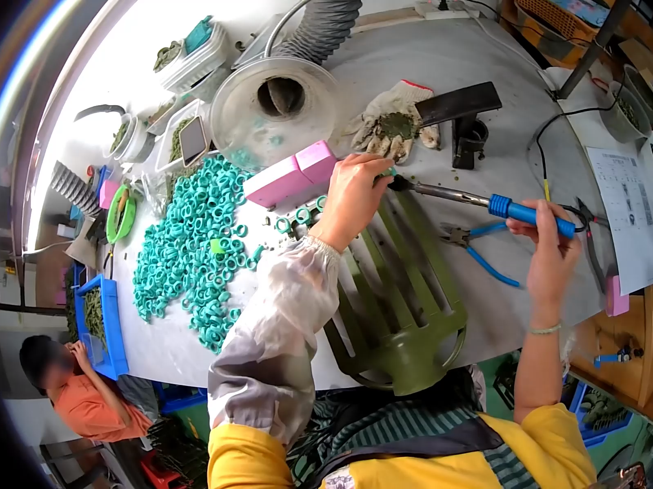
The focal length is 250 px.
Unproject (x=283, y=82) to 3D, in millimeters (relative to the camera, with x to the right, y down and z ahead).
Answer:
(-110, -374, 491)

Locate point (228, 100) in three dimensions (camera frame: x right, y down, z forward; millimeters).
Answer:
(-157, -220, 320)

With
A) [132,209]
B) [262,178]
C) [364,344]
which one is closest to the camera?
[364,344]

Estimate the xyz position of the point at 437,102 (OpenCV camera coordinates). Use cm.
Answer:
(16.5, -22.6, 31.9)

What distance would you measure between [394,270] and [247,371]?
25.6cm

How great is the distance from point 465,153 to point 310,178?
275 millimetres

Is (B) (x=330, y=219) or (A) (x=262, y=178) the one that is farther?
(A) (x=262, y=178)

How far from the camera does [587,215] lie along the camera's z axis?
0.880 feet

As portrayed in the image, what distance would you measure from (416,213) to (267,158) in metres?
0.288

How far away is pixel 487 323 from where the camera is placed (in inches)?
12.18

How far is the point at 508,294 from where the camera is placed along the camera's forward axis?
0.305 m

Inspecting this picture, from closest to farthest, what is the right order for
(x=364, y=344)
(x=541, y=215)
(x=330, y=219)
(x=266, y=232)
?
(x=541, y=215) < (x=330, y=219) < (x=364, y=344) < (x=266, y=232)

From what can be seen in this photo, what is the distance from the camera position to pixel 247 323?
26.9cm

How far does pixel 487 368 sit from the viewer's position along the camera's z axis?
865mm

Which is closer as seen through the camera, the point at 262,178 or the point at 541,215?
the point at 541,215

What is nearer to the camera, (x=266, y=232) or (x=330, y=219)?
(x=330, y=219)

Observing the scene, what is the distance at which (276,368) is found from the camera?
270 mm

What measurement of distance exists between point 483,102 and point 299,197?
0.355 metres

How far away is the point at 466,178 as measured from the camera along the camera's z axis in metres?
0.359

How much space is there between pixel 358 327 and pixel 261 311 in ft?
0.484

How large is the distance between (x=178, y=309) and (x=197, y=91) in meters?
0.610

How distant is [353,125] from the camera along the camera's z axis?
43.7cm

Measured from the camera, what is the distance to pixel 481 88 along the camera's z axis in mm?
263
